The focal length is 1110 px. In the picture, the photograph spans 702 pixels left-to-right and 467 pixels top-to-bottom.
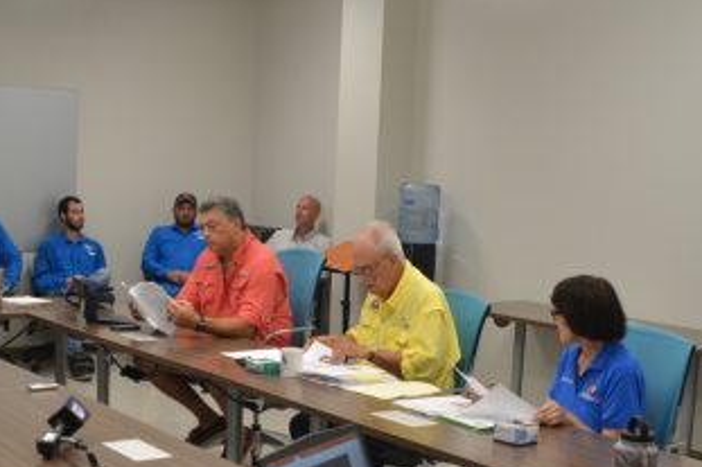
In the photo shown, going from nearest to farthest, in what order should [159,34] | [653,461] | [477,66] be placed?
[653,461], [477,66], [159,34]

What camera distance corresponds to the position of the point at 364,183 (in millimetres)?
7387

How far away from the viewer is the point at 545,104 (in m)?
6.70

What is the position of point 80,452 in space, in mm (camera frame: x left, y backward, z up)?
(703, -2810, -568)

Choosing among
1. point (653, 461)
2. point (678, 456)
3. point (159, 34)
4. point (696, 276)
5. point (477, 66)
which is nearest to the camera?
point (653, 461)

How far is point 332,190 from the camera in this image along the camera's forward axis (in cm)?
815

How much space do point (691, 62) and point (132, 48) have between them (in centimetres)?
411

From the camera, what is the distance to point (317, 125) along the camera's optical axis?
27.3 ft

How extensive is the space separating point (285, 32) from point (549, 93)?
266 centimetres

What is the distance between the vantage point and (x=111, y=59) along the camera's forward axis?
26.7 ft

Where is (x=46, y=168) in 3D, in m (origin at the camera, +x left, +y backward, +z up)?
(2.19, -7.86, 0.47)

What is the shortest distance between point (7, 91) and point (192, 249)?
5.59ft

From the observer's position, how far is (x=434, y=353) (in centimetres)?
399

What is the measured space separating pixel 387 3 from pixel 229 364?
375 cm

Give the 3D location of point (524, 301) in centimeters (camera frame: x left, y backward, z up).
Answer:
(-105, -682, -41)

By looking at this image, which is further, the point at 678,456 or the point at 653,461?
the point at 678,456

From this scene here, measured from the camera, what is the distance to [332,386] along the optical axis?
3.77 metres

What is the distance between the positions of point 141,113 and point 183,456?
581 centimetres

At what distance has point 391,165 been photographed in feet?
24.3

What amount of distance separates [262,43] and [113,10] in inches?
50.1

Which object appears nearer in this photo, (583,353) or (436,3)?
(583,353)

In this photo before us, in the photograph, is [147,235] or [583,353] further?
[147,235]

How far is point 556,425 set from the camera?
322cm
